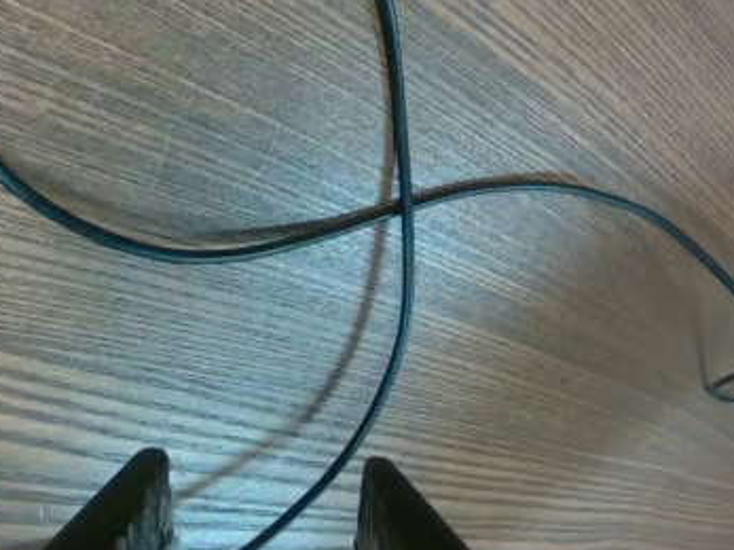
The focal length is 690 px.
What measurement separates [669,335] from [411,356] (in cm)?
16.3

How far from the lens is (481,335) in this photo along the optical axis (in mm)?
255

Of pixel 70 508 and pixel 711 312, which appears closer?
pixel 70 508

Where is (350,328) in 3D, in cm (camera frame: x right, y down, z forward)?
(-0.6, 1.6, 21.3)

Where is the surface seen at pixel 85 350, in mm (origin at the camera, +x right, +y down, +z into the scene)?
(-69, 19, 162)

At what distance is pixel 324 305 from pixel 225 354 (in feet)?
0.110

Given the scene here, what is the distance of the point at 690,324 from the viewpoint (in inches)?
13.80

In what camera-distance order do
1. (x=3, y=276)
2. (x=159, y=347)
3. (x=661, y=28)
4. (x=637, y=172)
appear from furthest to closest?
1. (x=637, y=172)
2. (x=661, y=28)
3. (x=159, y=347)
4. (x=3, y=276)

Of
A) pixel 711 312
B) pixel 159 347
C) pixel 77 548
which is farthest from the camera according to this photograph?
pixel 711 312

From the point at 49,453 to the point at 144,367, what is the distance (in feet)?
0.105

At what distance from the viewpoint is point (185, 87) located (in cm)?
15.2

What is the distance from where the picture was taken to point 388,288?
217 millimetres

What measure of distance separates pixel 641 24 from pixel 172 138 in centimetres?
17.2

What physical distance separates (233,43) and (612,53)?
14.2 cm

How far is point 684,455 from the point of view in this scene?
40.6 centimetres

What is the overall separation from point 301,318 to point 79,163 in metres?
0.080

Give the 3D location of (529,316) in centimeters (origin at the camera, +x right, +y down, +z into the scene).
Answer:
(6.0, 1.5, 26.8)

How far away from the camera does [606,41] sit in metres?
0.236

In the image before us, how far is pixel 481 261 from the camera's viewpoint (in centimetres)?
23.9

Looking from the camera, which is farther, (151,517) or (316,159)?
(316,159)

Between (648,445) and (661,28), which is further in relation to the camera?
(648,445)

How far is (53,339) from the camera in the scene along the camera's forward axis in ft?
0.510

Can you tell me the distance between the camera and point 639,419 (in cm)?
35.7
